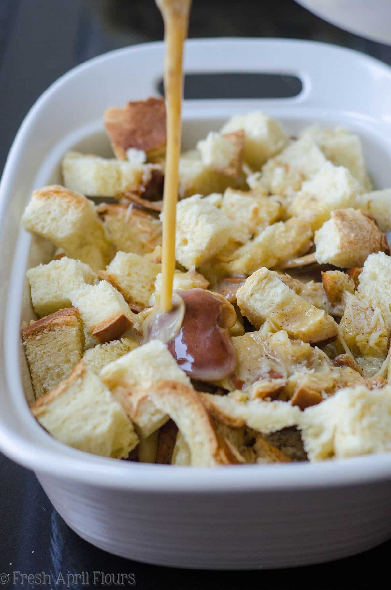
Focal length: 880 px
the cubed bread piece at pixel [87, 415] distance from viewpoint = 34 centimetres
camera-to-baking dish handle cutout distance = 57 centimetres
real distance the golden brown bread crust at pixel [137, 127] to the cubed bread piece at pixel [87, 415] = 19 centimetres
